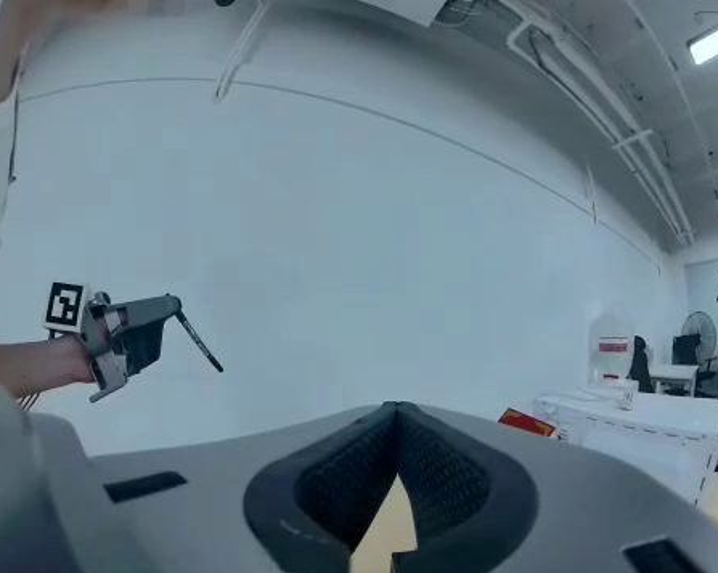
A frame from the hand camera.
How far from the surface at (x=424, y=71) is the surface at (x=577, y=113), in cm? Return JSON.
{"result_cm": 213.9}
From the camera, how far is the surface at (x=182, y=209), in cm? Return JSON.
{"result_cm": 75.5}
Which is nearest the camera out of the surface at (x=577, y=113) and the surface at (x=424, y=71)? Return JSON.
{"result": "surface at (x=424, y=71)"}
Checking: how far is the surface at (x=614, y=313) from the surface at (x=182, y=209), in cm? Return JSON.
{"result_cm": 237.1}
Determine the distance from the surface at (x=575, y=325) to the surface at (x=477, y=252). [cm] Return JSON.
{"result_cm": 96.2}
